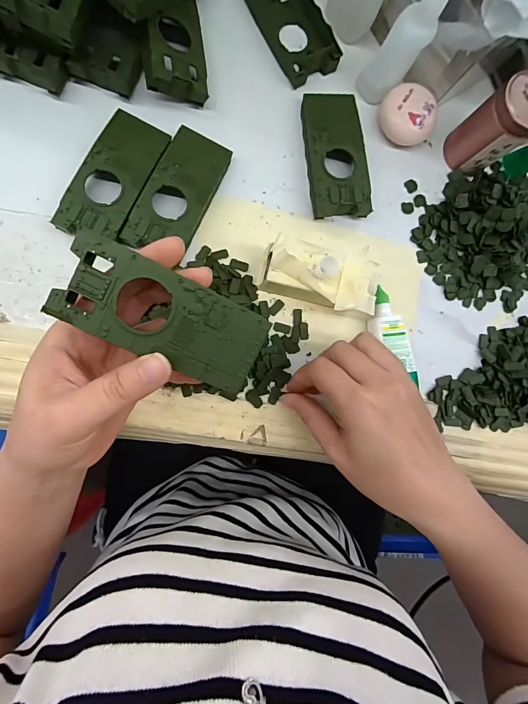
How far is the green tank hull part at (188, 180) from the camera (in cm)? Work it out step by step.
Edge pixels: (198, 132), (139, 247)
True span ~ 10.0 cm
Apparent span = sqrt((198 - 139)**2 + (247 - 132)**2) = 129 px
Focal length ~ 340 px
Distance = focal length * true span / apparent span = 340 * 10.0 / 129 = 26.4 cm
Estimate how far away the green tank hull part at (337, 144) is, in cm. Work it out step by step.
Edge pixels: (327, 93), (342, 216)
True span ~ 10.3 cm
Apparent span = sqrt((342 - 327)**2 + (216 - 93)**2) = 124 px
Distance = focal length * true span / apparent span = 340 * 10.3 / 124 = 28.2 cm
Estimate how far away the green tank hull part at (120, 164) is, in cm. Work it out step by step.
Edge pixels: (137, 117), (72, 234)
True span ~ 10.1 cm
Apparent span = sqrt((137 - 72)**2 + (234 - 117)**2) = 134 px
Distance = focal length * true span / apparent span = 340 * 10.1 / 134 = 25.6 cm
